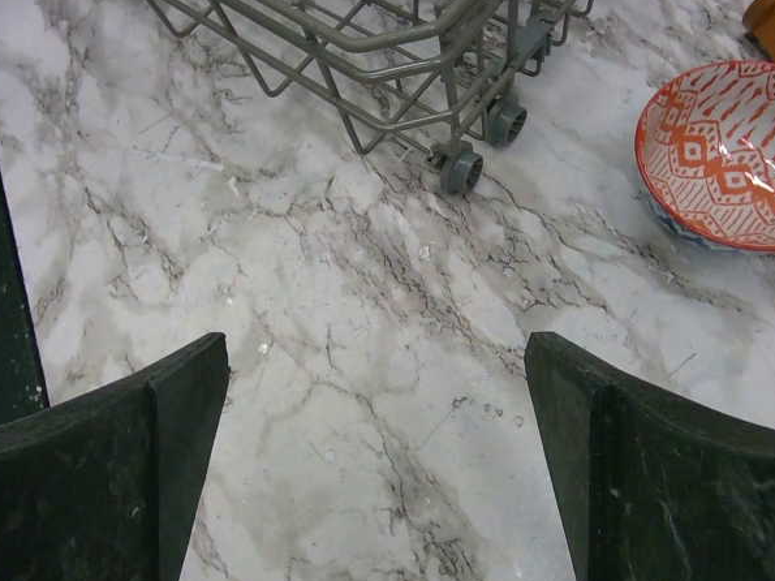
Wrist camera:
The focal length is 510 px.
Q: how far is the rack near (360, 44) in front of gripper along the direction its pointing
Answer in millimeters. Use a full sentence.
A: The remaining forward travel before the fingers are even with the rack near (360, 44) is 126 millimeters.
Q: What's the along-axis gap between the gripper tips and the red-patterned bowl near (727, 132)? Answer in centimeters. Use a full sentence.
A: Along where the gripper points, the separation between its tips and the red-patterned bowl near (727, 132) is 18.8 centimeters.
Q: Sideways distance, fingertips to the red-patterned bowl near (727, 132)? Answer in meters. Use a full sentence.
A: The horizontal offset in the image from the tool tip to the red-patterned bowl near (727, 132) is 0.214 meters to the right.
